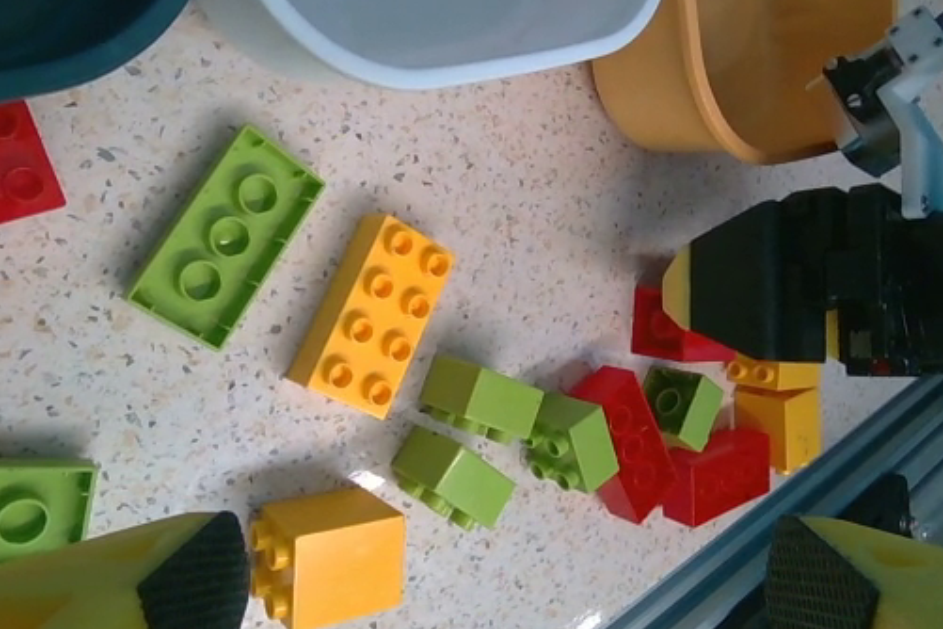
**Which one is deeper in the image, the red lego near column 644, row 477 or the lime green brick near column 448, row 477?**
the red lego

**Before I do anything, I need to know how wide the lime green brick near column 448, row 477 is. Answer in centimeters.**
2.4 cm

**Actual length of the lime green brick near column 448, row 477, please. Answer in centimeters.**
4.3 cm

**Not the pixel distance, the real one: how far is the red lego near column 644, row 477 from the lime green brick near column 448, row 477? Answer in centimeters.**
11.3 cm

